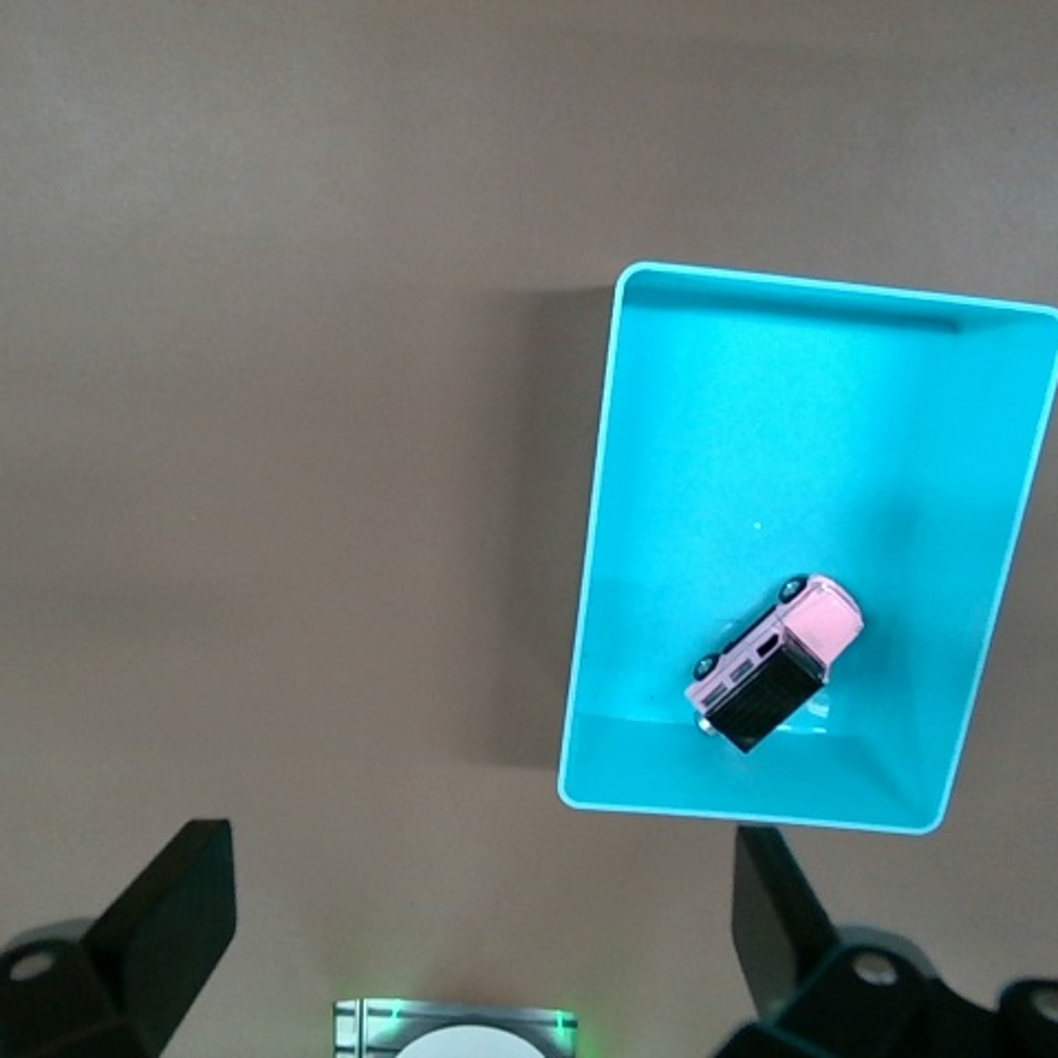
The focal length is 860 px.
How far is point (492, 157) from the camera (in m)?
0.51
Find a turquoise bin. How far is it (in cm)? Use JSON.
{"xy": [845, 430], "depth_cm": 55.1}
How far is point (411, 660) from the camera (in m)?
0.59
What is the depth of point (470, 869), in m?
0.64
